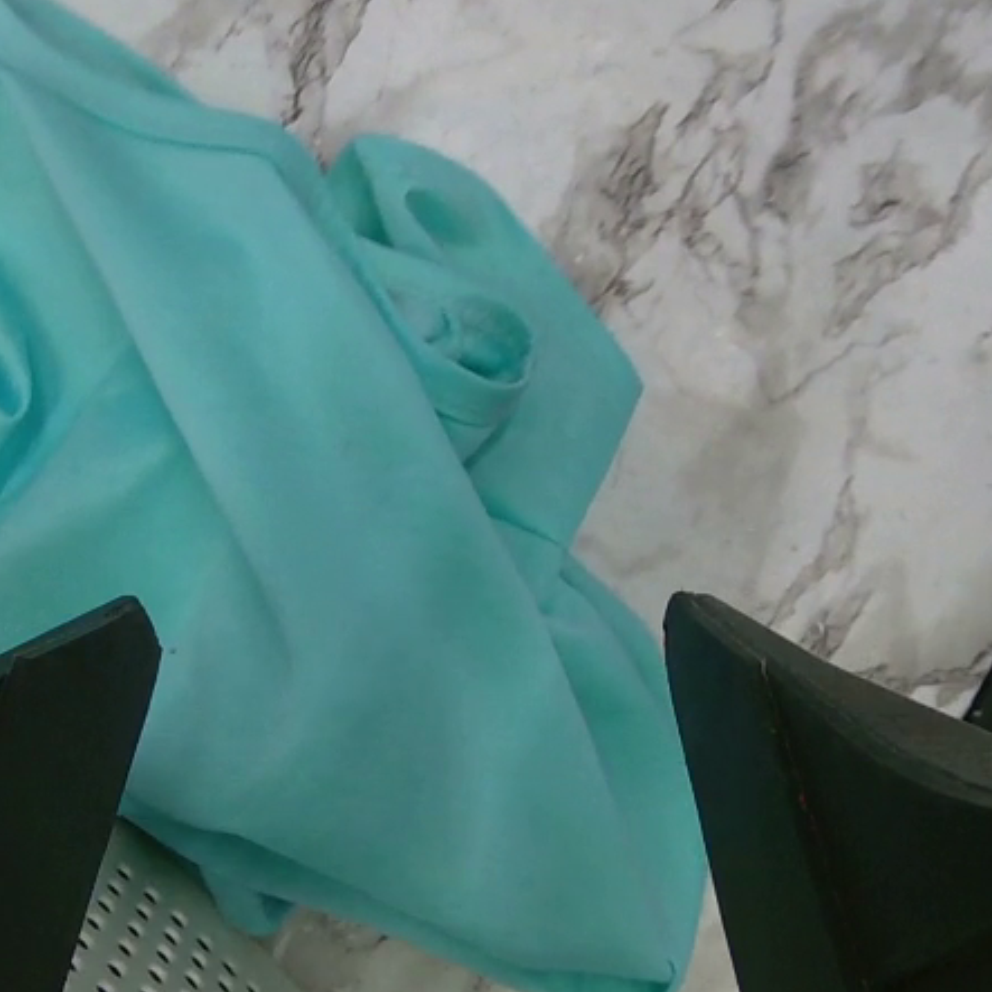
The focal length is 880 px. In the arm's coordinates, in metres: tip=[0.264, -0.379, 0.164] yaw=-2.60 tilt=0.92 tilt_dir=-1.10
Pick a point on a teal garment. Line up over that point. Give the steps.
Teal garment: pixel (72, 345)
Going straight down, the gripper lands at: (394, 589)
Gap right in the image ~ -0.091 m
Gap up in the image ~ 0.068 m
Image right, in the arm's axes = (cos(yaw), sin(yaw)) = (cos(-2.60), sin(-2.60)) = (-0.857, -0.516)
Image up, in the arm's axes = (-sin(yaw), cos(yaw)) = (0.516, -0.857)
Move = gap right * image right + gap up * image up = -0.091 * (-0.857, -0.516) + 0.068 * (0.516, -0.857) = (0.113, -0.011) m
Goal = tip + move = (0.264, -0.379) + (0.113, -0.011) = (0.377, -0.390) m
Distance to move = sqrt(0.113**2 + (-0.011)**2) = 0.114 m
Lined up to begin with (within 0.02 m)? 0.114 >= 0.02, so no
